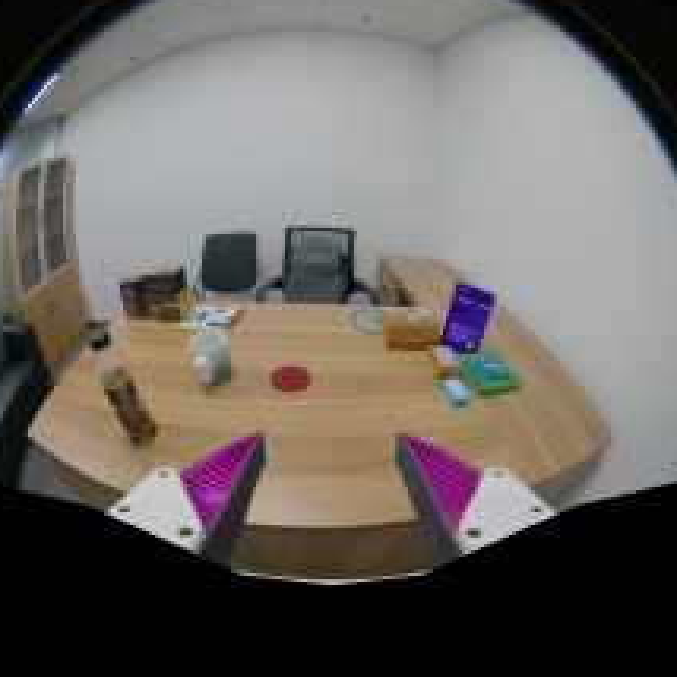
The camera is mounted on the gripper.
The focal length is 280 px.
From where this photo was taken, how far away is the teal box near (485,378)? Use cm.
61.3 centimetres
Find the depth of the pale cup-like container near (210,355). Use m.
0.529 metres
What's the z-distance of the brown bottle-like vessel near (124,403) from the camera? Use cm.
34.6 centimetres
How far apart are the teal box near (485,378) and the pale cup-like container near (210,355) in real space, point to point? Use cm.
63.8 centimetres
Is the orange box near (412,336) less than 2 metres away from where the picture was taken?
yes
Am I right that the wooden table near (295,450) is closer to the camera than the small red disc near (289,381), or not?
yes
